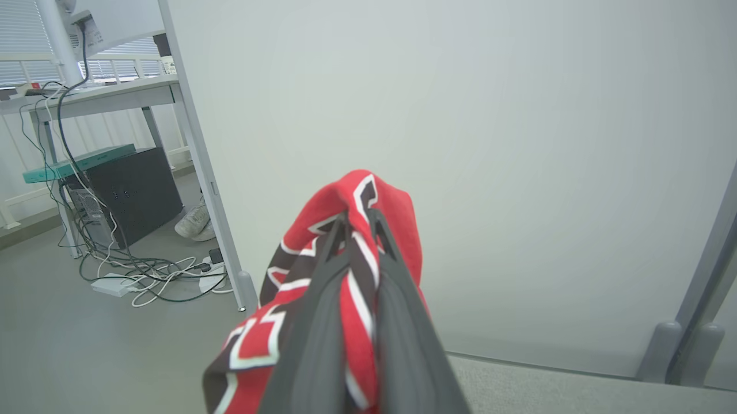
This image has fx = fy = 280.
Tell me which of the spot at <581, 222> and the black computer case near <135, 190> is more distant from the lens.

the black computer case near <135, 190>

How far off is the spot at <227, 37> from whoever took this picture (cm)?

53.6 cm

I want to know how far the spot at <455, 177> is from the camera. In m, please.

0.510 m

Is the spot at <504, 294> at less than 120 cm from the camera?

yes

